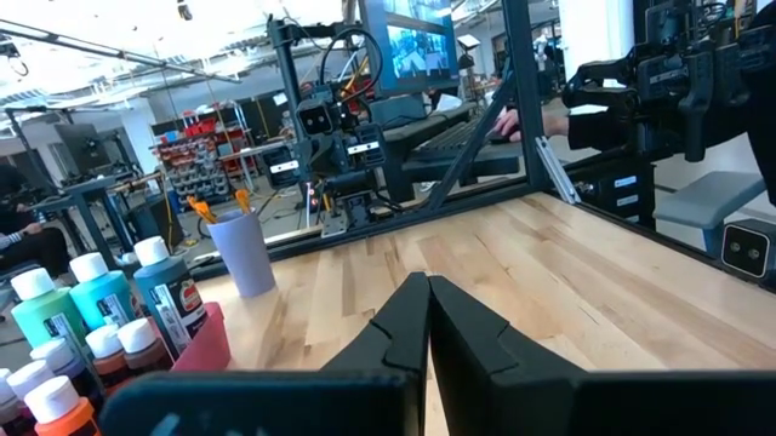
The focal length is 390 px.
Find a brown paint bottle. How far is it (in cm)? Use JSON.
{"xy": [147, 356], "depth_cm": 37.7}
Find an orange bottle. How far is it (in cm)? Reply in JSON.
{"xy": [63, 411], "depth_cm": 30.4}
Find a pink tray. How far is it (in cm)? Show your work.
Position in the image: (206, 356)
Edges: (195, 337), (229, 355)
Size in pixels = sqrt((229 - 195)^2 + (355 - 337)^2) = 38 px
Physical size ≈ 4.0 cm
Depth = focal length * physical size / size in pixels = 390 * 4.0 / 38 = 41.1 cm
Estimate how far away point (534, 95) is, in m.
0.638
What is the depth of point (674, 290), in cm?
32.8
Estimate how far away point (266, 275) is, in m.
0.557
